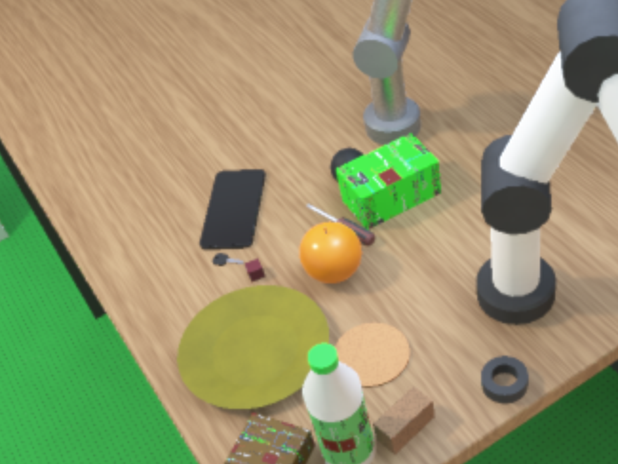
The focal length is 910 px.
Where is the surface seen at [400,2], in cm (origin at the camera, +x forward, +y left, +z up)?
(123.2, -12.4, 30.7)

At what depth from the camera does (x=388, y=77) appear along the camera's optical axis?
1330mm

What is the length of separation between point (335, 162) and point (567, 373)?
0.464 metres

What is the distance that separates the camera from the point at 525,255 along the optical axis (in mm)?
1063

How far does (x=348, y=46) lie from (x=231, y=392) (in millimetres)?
725

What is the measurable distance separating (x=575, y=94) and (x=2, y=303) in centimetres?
213.3

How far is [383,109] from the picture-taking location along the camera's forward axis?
4.511 feet

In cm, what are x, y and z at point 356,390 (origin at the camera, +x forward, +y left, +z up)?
(94.0, -5.0, -16.6)

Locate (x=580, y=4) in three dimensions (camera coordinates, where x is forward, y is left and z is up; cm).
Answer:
(86.3, -26.1, 21.9)

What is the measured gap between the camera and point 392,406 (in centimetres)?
103.5

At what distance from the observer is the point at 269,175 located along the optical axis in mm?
1403

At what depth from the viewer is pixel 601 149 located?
1.320 meters

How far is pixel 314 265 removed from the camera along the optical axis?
1186 mm

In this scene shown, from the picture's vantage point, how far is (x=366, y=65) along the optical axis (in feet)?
4.302

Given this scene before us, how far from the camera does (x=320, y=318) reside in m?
1.173
